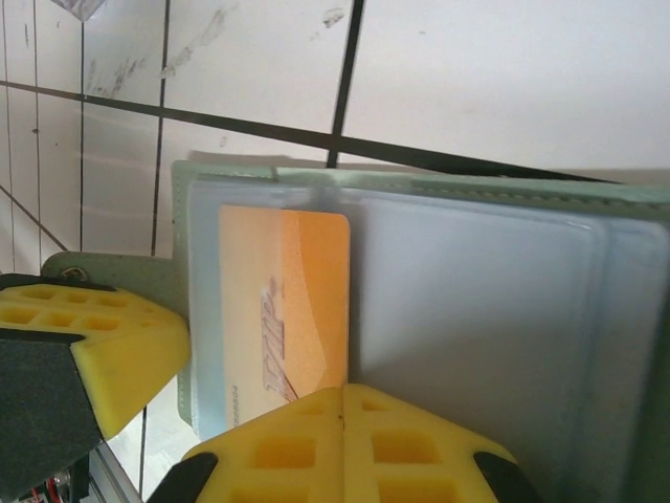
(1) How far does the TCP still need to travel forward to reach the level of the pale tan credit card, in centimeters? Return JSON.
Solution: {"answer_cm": 2.4}
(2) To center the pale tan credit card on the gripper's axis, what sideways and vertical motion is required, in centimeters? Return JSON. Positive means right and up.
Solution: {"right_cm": -1.4, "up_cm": 2.6}
